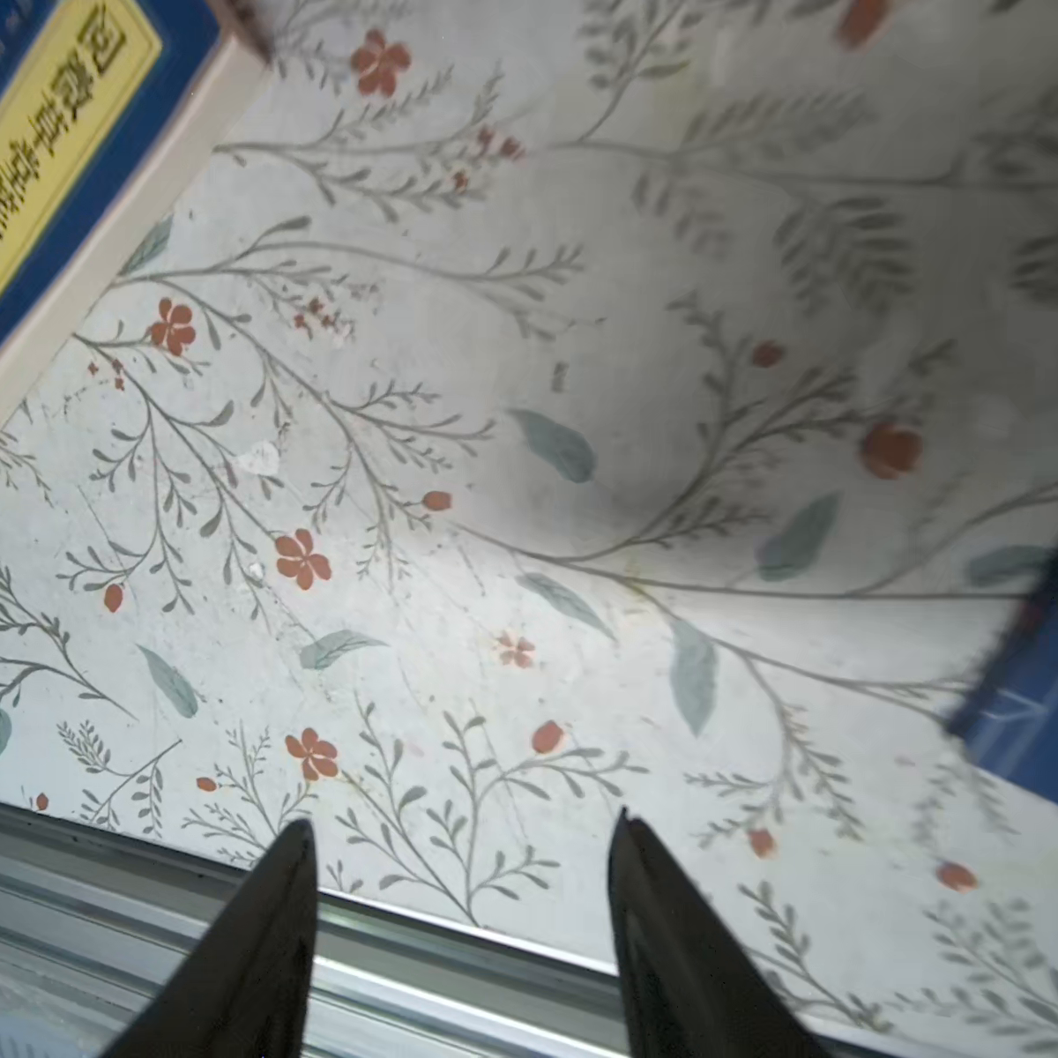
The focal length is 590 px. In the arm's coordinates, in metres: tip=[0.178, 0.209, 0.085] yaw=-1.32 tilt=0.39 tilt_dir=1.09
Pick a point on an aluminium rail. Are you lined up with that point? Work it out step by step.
Aluminium rail: pixel (92, 881)
Spot straight below the gripper: (557, 658)
Offset right in the image ≈ -0.187 m
Offset up in the image ≈ -0.117 m
Image right, in the arm's axes = (cos(yaw), sin(yaw)) = (cos(-1.32), sin(-1.32)) = (0.248, -0.969)
Image up, in the arm's axes = (-sin(yaw), cos(yaw)) = (0.969, 0.248)
Move = offset right × image right + offset up × image up = -0.187 × (0.248, -0.969) + (-0.117) × (0.969, 0.248) = (-0.160, 0.152) m
Goal = tip + move = (0.178, 0.209) + (-0.160, 0.152) = (0.018, 0.361) m
Length of the move = √((-0.160)² + 0.152²) = 0.221 m
Lined up (within 0.02 m)? 0.221 ≥ 0.02, so no
